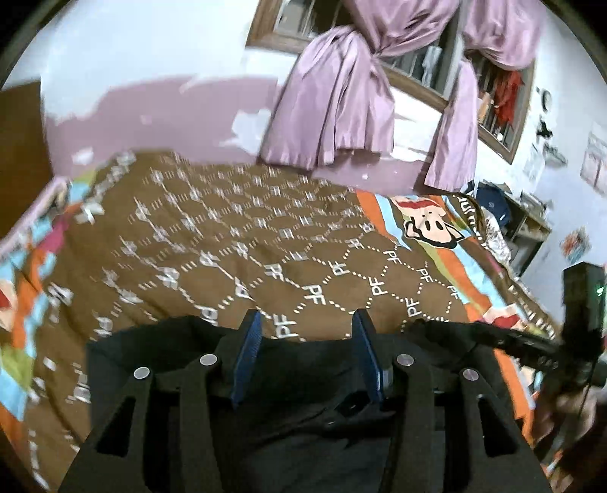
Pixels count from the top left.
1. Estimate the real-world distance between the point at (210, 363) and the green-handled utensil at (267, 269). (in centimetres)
not in this picture
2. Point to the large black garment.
(304, 383)
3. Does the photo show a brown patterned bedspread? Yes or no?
yes
